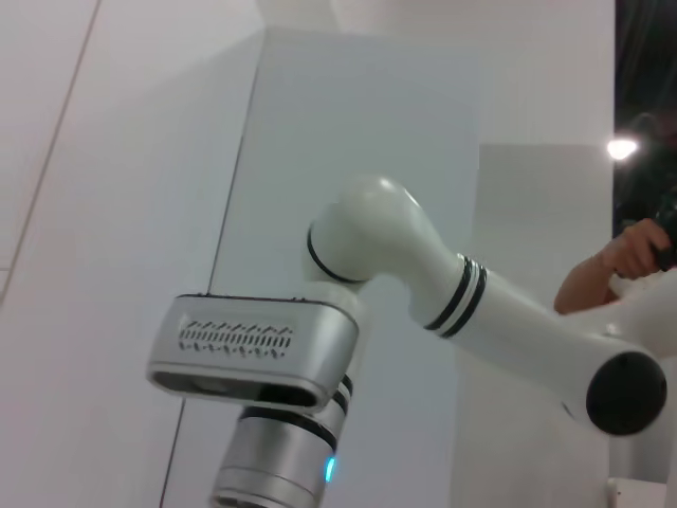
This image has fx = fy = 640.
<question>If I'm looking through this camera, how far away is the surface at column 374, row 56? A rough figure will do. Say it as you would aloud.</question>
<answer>One thousand ninety-nine millimetres.</answer>
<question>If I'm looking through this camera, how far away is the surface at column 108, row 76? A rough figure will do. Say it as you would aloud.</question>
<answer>Seven hundred thirty-four millimetres.</answer>
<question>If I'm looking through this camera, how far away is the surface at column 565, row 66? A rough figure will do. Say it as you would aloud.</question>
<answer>Two thousand three millimetres.</answer>
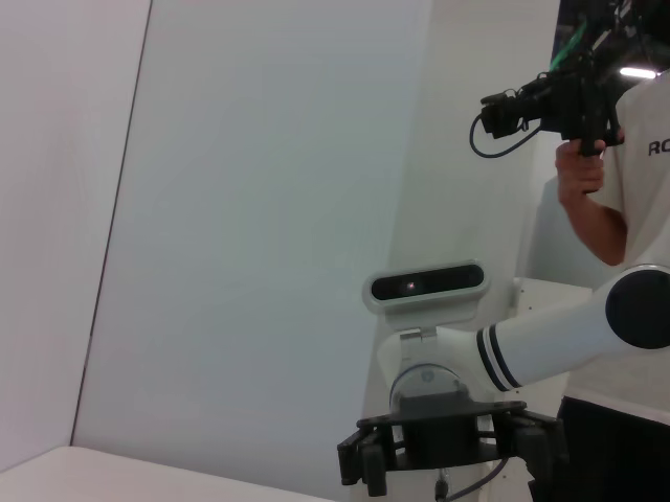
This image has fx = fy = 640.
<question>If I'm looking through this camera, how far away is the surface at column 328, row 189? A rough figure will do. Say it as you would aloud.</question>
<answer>Eight hundred seventy-three millimetres.</answer>
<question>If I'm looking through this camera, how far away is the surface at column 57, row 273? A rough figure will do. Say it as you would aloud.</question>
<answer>Seven hundred fifty-five millimetres.</answer>
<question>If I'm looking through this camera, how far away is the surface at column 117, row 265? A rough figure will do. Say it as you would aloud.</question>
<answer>Eight hundred sixty-one millimetres.</answer>
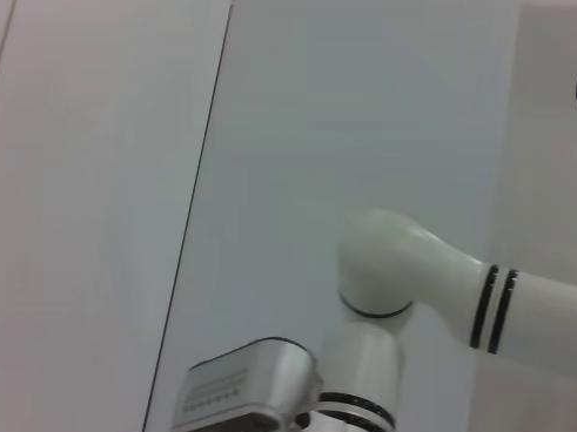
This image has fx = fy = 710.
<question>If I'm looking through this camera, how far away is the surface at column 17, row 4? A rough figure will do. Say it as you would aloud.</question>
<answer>Six hundred ten millimetres.</answer>
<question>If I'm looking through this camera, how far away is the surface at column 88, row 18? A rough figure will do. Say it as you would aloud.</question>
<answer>Seven hundred six millimetres.</answer>
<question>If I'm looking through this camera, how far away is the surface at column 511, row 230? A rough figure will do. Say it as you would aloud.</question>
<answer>One thousand seven hundred thirty-one millimetres.</answer>
